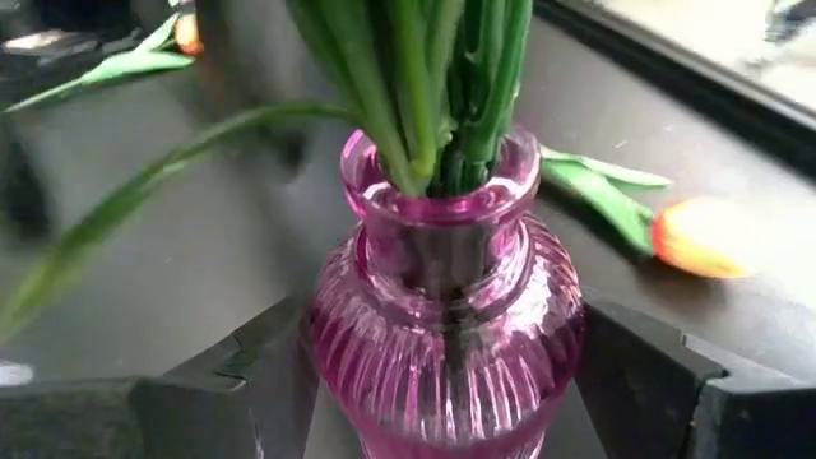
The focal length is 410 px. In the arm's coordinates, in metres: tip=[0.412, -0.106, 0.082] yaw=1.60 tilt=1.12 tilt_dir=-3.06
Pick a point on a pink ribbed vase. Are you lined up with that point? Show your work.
Pink ribbed vase: at (446, 370)
Where the gripper would land if lowered vertically: (455, 298)
Error right in the picture ≈ -0.002 m
Error up in the picture ≈ -0.027 m
Picture right, in the arm's axes = (cos(yaw), sin(yaw)) = (cos(1.60), sin(1.60)) = (-0.029, 1.000)
Picture up, in the arm's axes = (-sin(yaw), cos(yaw)) = (-1.000, -0.029)
Move = error right · picture right + error up · picture up = -0.002 · (-0.029, 1.000) + (-0.027) · (-1.000, -0.029) = (0.027, -0.001) m
Target = tip + move = (0.412, -0.106) + (0.027, -0.001) = (0.439, -0.107) m
Distance to move = √(0.027² + (-0.001)²) = 0.027 m
Lined up (within 0.02 m)? 0.027 ≥ 0.02, so no
